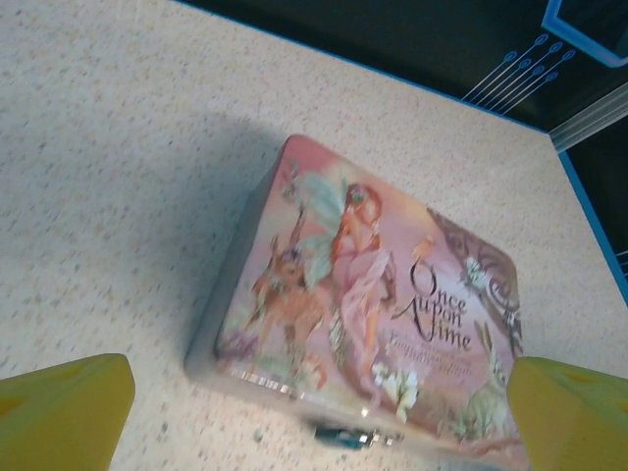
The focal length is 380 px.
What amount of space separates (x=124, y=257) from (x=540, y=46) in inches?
24.91

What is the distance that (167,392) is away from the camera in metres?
0.251

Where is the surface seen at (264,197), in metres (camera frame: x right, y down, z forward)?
(-0.033, -0.025, 0.253)

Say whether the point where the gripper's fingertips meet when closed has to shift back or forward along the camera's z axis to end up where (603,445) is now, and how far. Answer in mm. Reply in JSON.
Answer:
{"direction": "back", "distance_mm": 29}

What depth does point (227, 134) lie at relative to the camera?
1.186ft

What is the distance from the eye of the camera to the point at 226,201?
0.331 m

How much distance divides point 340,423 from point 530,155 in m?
0.616

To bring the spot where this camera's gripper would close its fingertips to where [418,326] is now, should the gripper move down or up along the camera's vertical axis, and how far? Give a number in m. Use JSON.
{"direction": "down", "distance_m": 0.030}

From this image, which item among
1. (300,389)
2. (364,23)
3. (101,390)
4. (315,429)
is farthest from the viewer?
(364,23)

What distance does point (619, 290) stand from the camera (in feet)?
2.046

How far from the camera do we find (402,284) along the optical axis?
27.6 cm

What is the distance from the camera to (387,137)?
481 mm

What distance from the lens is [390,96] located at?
0.523 metres

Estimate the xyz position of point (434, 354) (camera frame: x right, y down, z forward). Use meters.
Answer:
(0.083, 0.083, 0.264)

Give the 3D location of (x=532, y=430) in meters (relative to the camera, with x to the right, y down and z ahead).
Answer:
(0.049, 0.044, 0.085)

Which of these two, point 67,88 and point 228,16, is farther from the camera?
point 228,16

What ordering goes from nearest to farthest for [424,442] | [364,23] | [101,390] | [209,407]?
[101,390]
[424,442]
[209,407]
[364,23]

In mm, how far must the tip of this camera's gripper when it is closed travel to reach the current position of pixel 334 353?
138

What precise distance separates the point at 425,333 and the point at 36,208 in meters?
0.281

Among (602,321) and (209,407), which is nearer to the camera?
(209,407)

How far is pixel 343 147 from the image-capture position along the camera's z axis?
434mm

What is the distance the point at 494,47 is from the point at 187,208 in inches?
19.99

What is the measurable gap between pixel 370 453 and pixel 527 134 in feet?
2.090

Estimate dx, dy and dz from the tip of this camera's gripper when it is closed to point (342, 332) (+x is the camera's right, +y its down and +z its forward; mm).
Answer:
(17, 26, 142)

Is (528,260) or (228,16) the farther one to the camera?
(528,260)

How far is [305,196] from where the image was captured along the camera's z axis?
0.860ft

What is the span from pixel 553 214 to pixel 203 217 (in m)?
0.572
